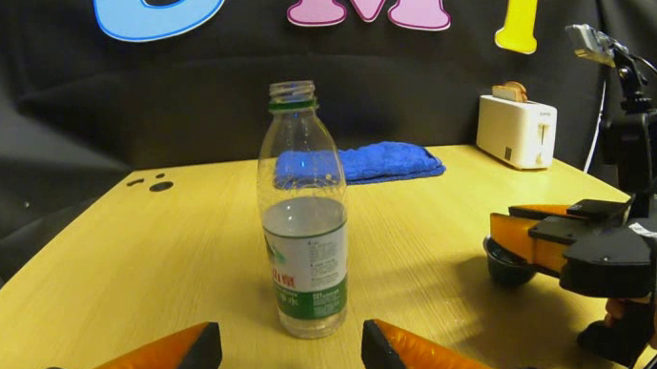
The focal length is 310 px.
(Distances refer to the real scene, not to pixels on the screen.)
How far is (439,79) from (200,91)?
0.52 m

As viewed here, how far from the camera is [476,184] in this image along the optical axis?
1.710ft

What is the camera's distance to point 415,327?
239 millimetres

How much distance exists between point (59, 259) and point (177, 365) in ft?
1.36

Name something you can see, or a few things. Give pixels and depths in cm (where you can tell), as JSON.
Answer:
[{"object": "wooden table", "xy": [112, 270], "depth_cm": 30.9}, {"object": "dark teacup", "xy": [508, 267], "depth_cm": 25.5}, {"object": "clear uncapped water bottle", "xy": [303, 220]}]

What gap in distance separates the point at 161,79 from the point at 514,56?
835mm

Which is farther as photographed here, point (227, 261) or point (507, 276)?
point (227, 261)

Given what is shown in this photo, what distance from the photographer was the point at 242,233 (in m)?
0.40

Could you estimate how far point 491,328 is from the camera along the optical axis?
22.3 cm

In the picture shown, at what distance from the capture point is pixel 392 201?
0.48 metres

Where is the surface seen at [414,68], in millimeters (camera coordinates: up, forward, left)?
(287, 609, -194)

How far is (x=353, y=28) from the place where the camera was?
1.763 feet

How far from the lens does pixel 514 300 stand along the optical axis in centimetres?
25.0

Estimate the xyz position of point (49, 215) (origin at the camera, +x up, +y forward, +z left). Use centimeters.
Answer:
(-8.9, 53.4, 70.9)

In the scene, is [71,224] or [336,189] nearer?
[336,189]

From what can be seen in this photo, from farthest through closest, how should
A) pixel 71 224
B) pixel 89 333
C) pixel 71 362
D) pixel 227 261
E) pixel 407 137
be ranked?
pixel 407 137, pixel 71 224, pixel 227 261, pixel 89 333, pixel 71 362

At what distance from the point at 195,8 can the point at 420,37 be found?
1.520ft

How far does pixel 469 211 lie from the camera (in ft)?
1.41
